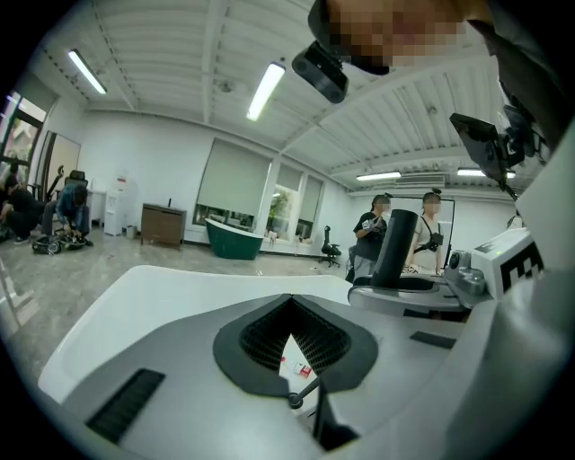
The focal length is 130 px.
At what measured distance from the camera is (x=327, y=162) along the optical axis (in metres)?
3.50

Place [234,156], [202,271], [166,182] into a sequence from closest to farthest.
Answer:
[202,271]
[166,182]
[234,156]

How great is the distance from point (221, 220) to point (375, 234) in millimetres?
3032

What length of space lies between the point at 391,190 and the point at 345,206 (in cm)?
166.4

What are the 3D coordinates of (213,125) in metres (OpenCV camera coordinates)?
(-1.587, -2.164, 2.204)

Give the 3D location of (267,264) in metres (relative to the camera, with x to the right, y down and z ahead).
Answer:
(-0.451, 0.734, 2.691)

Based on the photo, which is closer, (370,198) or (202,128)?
(202,128)

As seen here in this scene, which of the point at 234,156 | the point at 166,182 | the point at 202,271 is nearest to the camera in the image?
the point at 202,271

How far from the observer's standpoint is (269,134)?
2.72m

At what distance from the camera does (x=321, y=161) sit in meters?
3.54

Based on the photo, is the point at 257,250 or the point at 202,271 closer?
the point at 202,271

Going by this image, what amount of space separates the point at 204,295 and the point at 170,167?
121.09 inches

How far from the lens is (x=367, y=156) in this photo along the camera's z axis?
2679 mm

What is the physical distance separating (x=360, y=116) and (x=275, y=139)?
197.3 centimetres

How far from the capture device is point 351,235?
178.29 inches

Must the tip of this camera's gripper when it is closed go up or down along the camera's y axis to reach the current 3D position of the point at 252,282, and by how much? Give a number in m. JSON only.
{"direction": "down", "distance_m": 0.251}

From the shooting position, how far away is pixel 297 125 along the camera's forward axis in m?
2.25

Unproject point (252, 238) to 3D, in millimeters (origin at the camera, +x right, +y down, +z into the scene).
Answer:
(-704, 190, 2555)

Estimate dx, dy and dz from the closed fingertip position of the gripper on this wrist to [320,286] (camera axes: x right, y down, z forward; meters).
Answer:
(0.230, 0.390, 0.874)

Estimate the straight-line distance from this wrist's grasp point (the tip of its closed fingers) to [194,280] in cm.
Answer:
71.6

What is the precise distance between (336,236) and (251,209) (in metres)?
3.05

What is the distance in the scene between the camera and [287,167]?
11.481 ft

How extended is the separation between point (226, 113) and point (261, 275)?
316.5cm

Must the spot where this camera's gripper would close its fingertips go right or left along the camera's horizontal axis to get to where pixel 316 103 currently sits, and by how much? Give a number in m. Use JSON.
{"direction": "right", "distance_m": 0.407}

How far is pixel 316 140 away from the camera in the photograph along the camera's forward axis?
261.5 centimetres

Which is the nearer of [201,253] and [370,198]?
[201,253]

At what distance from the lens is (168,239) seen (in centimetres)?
192.3
